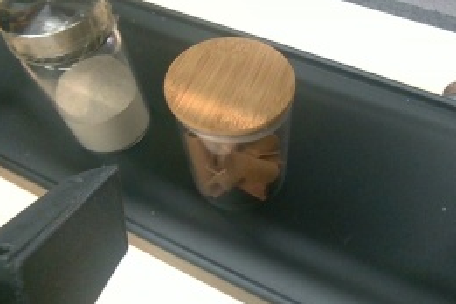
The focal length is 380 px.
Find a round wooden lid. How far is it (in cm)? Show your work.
Pixel: (229, 79)
Endpoints: (165, 86), (294, 86)
Apparent size = 294 - 165 = 129 px
True size ≈ 6.6 cm
Depth = focal length * true size / apparent size = 380 * 6.6 / 129 = 19.4 cm
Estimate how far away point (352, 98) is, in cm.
30.4
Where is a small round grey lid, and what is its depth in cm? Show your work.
Pixel: (53, 16)
Endpoints: (5, 35), (106, 1)
Apparent size = sqrt((106 - 5)^2 + (35 - 1)^2) = 107 px
True size ≈ 5.3 cm
Depth = focal length * true size / apparent size = 380 * 5.3 / 107 = 18.8 cm
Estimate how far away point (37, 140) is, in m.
0.282
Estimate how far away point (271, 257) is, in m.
0.234
